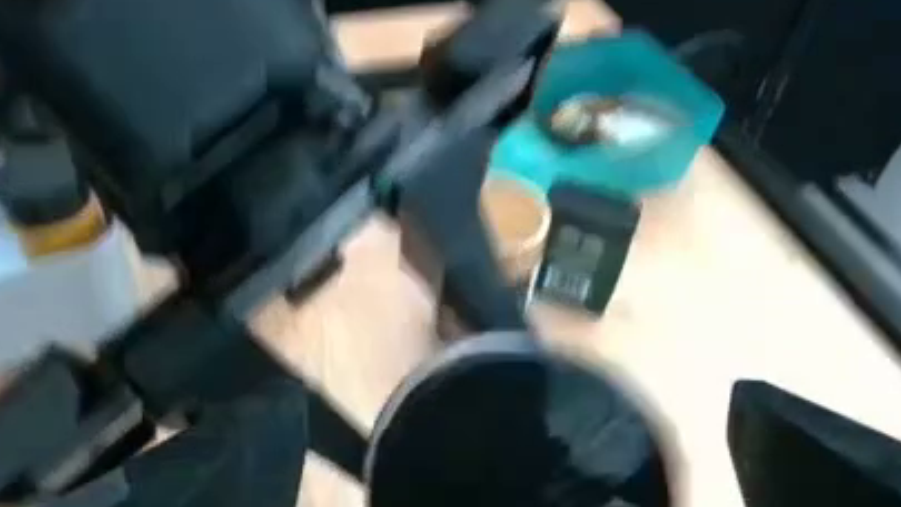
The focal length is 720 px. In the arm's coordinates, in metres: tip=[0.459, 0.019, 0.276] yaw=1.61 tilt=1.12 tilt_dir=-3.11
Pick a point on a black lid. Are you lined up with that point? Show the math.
Black lid: at (526, 501)
Going straight down, the gripper lands at: (520, 403)
Error right in the picture ≈ -0.001 m
Error up in the picture ≈ -0.016 m
Picture right, in the arm's axes = (cos(yaw), sin(yaw)) = (cos(1.61), sin(1.61)) = (-0.039, 0.999)
Picture up, in the arm's axes = (-sin(yaw), cos(yaw)) = (-0.999, -0.039)
Move = error right × picture right + error up × picture up = -0.001 × (-0.039, 0.999) + (-0.016) × (-0.999, -0.039) = (0.016, 0.000) m
New position = tip + move = (0.459, 0.019) + (0.016, 0.000) = (0.475, 0.019) m
Distance to move = √(0.016² + 0.000²) = 0.016 m
Lined up (within 0.02 m)? 0.016 < 0.02, so yes
